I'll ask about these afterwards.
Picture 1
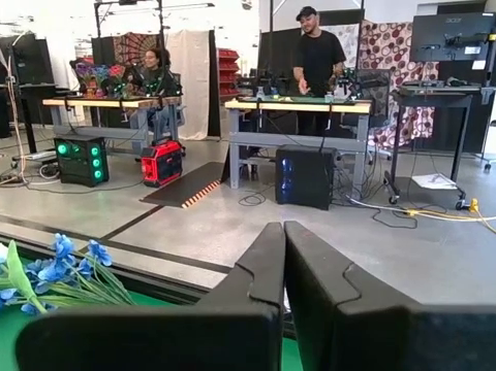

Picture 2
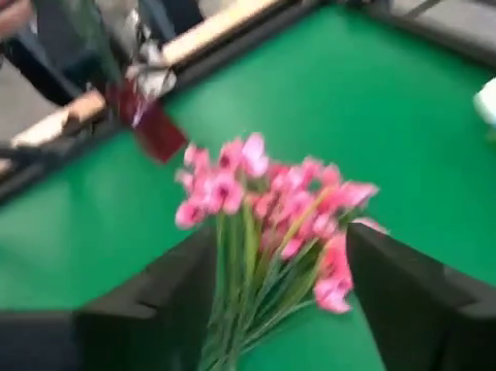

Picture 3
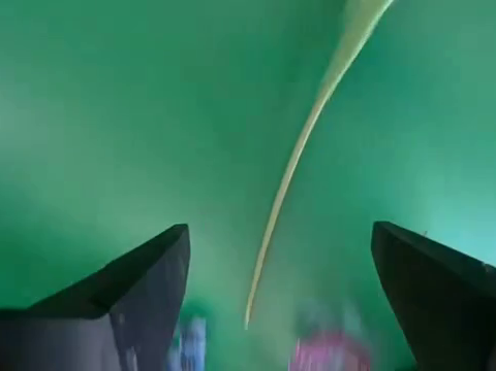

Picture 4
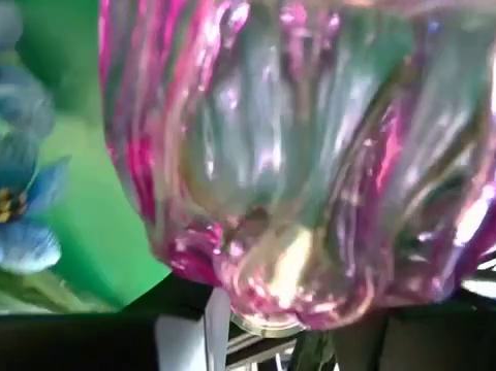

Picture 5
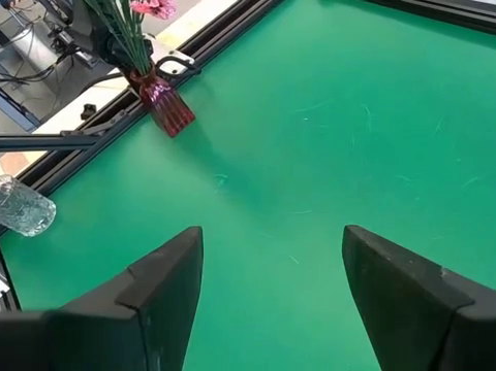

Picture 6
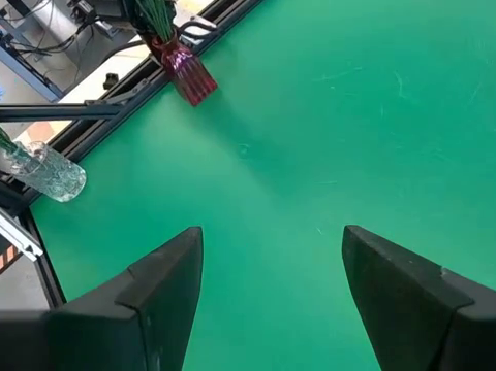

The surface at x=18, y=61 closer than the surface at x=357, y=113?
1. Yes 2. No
2.
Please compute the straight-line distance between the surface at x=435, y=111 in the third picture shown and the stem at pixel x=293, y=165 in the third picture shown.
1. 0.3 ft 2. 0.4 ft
1.
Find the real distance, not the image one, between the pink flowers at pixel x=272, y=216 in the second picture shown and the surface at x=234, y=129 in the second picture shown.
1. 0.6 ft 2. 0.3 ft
1.
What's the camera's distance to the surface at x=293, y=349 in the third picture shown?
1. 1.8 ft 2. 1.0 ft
2.
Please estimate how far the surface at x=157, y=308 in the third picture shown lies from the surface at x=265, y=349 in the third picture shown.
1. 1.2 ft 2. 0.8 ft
2.
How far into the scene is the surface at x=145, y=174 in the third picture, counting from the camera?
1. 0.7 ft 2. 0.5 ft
1.
